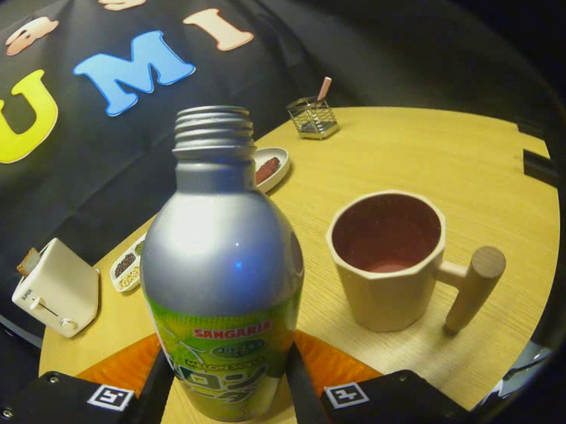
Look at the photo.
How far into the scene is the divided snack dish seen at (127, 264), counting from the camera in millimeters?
around 423 mm
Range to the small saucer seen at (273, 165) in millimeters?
around 520 mm
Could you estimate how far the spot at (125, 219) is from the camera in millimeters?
around 625 mm
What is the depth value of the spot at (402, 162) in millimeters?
around 406 mm
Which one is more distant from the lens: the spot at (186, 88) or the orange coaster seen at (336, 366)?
the spot at (186, 88)
